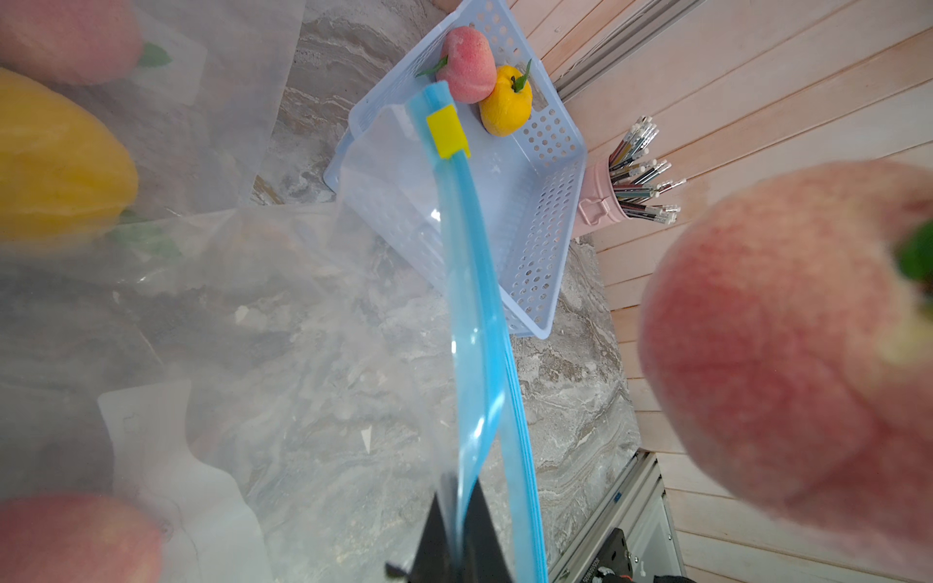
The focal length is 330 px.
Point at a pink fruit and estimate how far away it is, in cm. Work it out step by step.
Pixel: (468, 71)
Edges: (447, 61), (495, 70)
Size in pixels = sqrt((495 - 447)^2 + (70 - 61)^2) = 49 px
True size ≈ 5.8 cm
Depth = focal length * true size / size in pixels = 330 * 5.8 / 49 = 39.1 cm
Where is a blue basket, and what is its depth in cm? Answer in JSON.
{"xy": [529, 166], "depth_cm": 51.9}
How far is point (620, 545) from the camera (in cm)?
47.8
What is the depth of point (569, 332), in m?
0.516
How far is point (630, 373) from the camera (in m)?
0.642
